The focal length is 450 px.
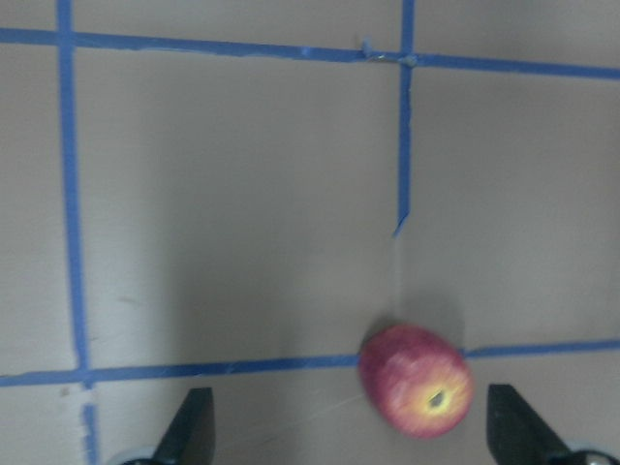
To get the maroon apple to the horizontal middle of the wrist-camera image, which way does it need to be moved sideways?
left
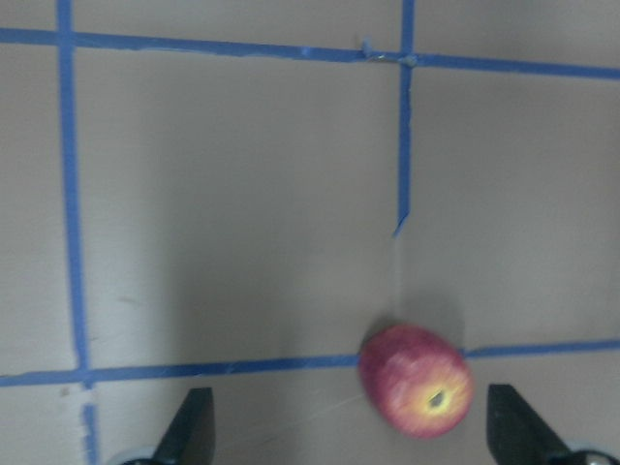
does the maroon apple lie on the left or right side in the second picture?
right
